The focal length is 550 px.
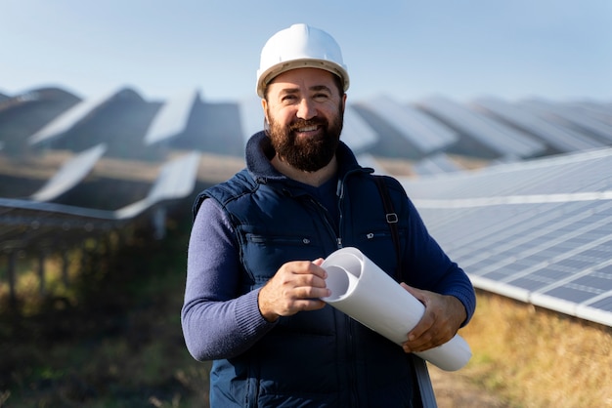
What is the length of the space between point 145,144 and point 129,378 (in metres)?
13.6

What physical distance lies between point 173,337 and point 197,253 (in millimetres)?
8878

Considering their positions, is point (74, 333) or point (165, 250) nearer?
point (74, 333)

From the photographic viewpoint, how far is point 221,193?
6.51 ft

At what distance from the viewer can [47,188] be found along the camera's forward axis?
51.4 ft

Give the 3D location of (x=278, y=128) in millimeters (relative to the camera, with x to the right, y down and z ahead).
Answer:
(-107, -290, 2094)

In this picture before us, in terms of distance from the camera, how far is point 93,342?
10.2m

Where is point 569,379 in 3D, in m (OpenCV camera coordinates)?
(2.15, 1.43, 4.45)

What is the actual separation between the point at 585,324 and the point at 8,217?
781 cm

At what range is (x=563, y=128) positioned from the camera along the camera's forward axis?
1081 inches

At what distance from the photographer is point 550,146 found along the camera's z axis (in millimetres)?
24812

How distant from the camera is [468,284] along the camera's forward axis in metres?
2.19

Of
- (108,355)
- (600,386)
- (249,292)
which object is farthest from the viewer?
(108,355)

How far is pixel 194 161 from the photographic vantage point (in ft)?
60.5

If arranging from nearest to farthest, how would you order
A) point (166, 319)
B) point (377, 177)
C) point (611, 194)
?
1. point (377, 177)
2. point (611, 194)
3. point (166, 319)

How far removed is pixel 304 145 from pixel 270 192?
22 centimetres

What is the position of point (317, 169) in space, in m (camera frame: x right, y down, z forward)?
(0.04, -0.13, 2.12)

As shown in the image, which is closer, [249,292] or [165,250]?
[249,292]

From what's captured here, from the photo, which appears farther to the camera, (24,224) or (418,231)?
(24,224)

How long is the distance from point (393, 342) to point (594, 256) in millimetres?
3866

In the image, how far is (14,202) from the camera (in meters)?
7.19

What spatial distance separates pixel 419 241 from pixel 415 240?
0.08 ft

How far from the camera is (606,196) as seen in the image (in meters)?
6.62
